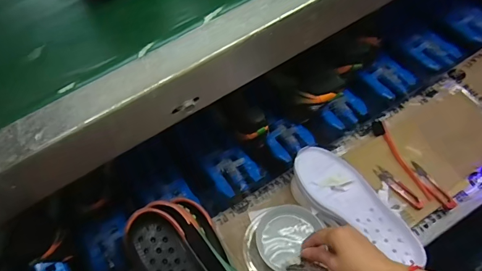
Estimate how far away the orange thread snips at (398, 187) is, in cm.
62.9
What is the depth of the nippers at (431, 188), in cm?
63.1
